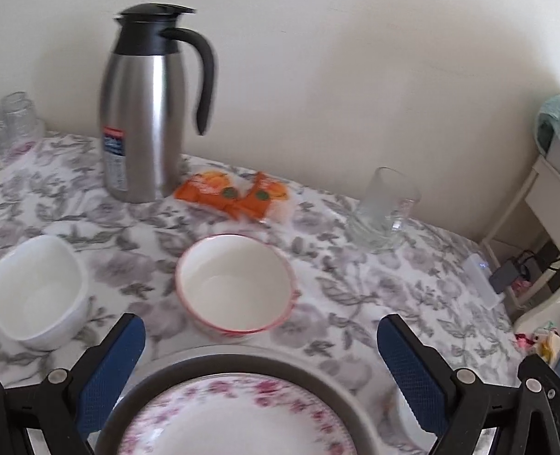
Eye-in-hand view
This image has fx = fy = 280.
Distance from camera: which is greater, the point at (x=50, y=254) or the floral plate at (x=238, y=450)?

The point at (x=50, y=254)

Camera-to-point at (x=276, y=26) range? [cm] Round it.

36 cm

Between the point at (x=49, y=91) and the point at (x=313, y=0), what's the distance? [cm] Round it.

55 cm

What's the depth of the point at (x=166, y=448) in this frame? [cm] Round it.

16 cm

